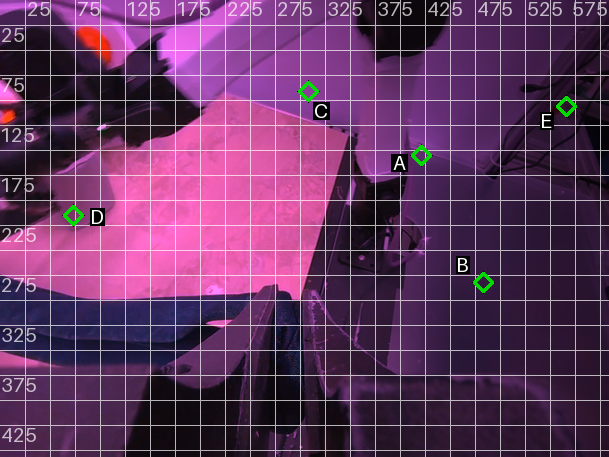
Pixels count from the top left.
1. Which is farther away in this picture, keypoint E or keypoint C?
Keypoint E.
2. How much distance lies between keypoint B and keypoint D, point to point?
65.8 cm.
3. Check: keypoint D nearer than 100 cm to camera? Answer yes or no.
Yes.
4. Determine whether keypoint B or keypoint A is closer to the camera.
Keypoint B.
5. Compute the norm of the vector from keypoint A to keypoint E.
57.7 cm.
